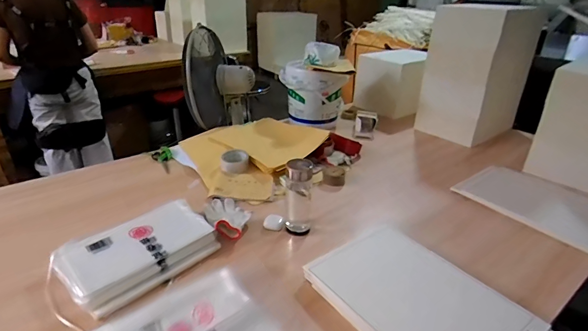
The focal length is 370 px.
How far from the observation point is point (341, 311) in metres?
0.71

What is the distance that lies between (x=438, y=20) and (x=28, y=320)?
1.44m

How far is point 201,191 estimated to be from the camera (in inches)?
43.11

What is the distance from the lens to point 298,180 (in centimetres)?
85.3

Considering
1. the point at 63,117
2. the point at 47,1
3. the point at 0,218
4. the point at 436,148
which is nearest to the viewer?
the point at 0,218

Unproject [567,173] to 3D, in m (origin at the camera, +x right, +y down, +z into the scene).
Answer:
(0.908, 0.027, 1.217)

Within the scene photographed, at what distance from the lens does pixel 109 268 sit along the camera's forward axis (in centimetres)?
74.5

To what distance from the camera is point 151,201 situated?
3.639 ft

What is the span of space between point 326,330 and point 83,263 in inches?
20.05

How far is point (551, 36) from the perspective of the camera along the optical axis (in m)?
2.29

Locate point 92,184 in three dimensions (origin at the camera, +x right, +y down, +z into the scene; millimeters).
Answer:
(-650, 60, 1182)

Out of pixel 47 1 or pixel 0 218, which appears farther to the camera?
pixel 47 1

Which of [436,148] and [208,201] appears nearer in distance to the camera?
[208,201]

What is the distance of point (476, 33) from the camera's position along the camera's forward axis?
1195mm

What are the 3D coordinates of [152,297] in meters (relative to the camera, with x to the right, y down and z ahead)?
(-0.280, 0.263, 0.728)

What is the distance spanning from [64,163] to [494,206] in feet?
7.60

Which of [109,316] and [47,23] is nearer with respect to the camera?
[109,316]

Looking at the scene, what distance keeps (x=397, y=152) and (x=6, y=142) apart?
2.33 m

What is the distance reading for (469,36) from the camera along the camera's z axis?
1.22 meters

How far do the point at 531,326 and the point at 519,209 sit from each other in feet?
1.36

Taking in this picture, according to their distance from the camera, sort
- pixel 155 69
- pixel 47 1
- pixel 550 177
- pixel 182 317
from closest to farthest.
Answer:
pixel 182 317 < pixel 550 177 < pixel 47 1 < pixel 155 69

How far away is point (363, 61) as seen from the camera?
63.55 inches

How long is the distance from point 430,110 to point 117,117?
220.1cm
